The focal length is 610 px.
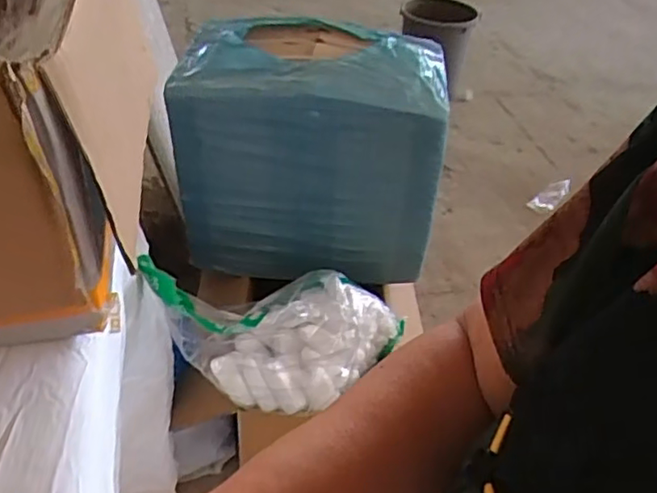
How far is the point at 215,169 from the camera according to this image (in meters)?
0.96

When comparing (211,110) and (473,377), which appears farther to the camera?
(211,110)

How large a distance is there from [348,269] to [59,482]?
2.413 ft

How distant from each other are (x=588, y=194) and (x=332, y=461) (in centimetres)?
17.5

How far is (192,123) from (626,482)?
0.81 metres

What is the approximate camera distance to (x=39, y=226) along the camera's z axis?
0.38m

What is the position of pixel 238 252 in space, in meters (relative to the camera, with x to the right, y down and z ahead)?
(-0.156, 0.010, 1.062)

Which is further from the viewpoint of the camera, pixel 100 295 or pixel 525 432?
pixel 100 295

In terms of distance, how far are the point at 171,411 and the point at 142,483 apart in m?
0.11

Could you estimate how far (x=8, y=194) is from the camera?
35.9cm

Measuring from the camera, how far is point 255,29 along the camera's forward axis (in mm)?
1022

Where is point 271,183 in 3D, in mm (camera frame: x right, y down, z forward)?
(-91, -100, 979)

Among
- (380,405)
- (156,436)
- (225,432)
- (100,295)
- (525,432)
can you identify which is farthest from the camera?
(225,432)

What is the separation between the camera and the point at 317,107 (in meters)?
0.90

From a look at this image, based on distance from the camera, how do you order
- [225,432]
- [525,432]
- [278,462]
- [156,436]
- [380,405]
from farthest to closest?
1. [225,432]
2. [156,436]
3. [380,405]
4. [278,462]
5. [525,432]

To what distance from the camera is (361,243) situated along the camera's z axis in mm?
1049

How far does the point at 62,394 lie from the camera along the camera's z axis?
43.7 centimetres

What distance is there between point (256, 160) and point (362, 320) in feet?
0.98

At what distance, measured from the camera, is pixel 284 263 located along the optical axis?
1.08m

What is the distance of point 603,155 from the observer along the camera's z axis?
2.27m

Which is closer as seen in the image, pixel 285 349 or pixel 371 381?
pixel 371 381

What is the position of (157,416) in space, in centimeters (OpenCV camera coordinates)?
(-24.4, 24.3, 87.3)

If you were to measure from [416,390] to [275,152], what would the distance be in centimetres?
66.2
